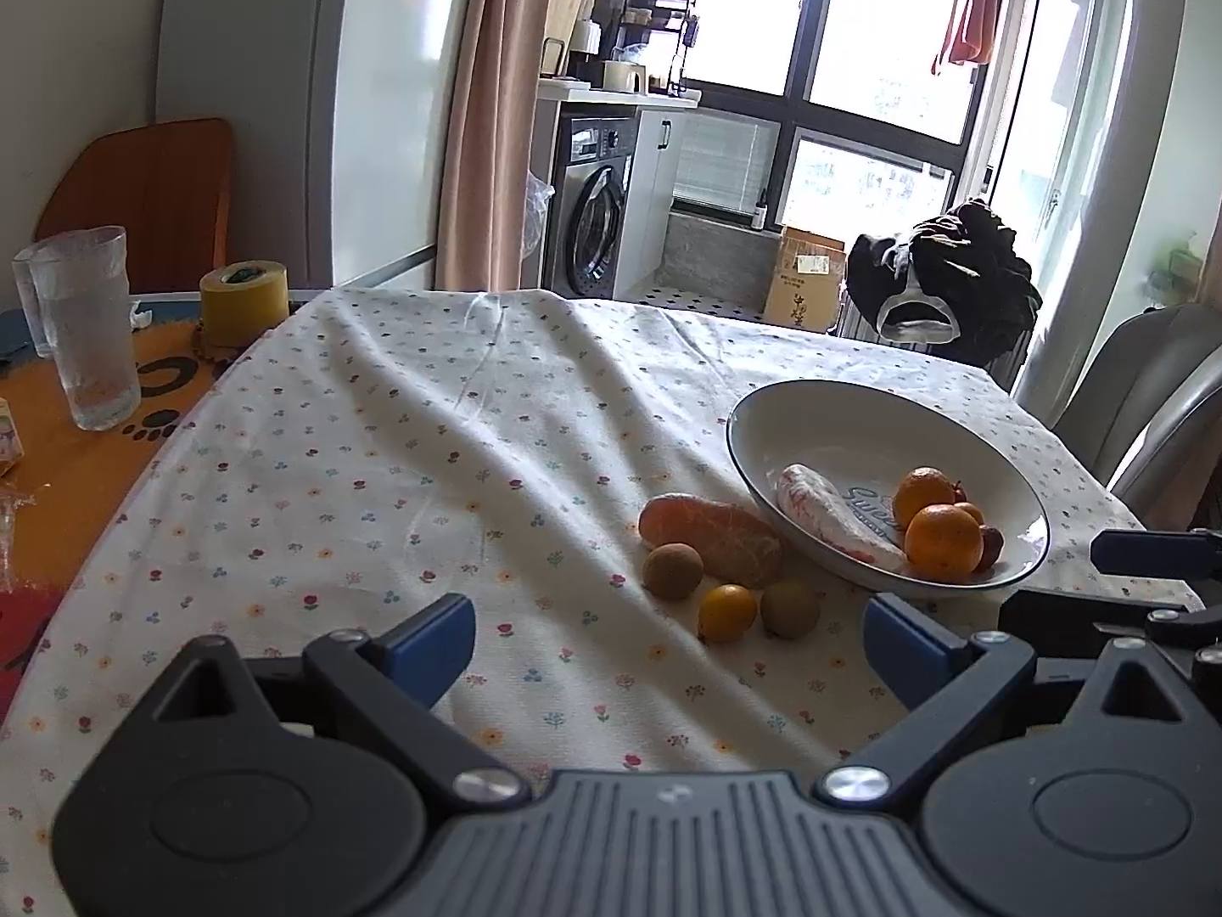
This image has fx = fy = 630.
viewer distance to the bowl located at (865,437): 42.1 cm
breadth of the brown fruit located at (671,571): 2.8 cm
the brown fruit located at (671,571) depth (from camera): 28.3 cm
